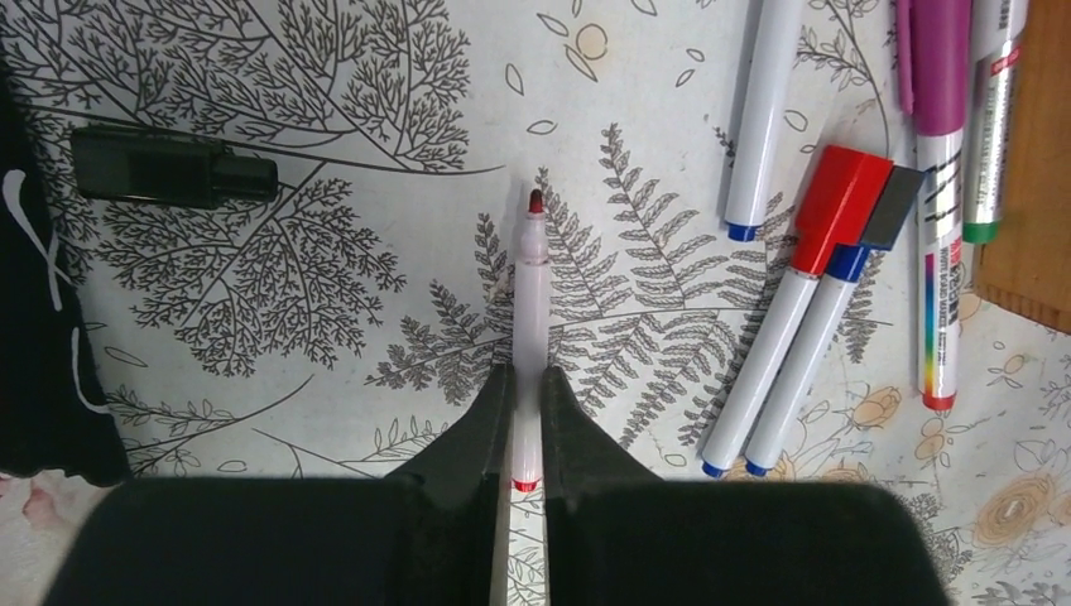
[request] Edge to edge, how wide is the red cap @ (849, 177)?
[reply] 1.7 cm.
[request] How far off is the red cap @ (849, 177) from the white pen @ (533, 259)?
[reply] 8.3 cm.
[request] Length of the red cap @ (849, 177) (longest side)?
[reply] 3.3 cm.
